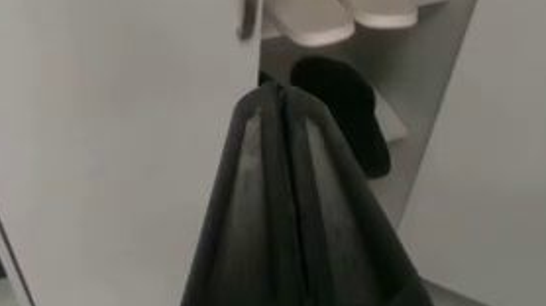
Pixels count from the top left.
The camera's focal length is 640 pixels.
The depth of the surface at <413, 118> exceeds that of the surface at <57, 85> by 31.0 cm.
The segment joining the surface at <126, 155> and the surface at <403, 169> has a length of 39.0 cm.
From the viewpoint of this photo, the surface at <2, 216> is 50.6 cm away.
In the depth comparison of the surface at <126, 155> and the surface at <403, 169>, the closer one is the surface at <126, 155>.
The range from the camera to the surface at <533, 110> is 62.9 cm.
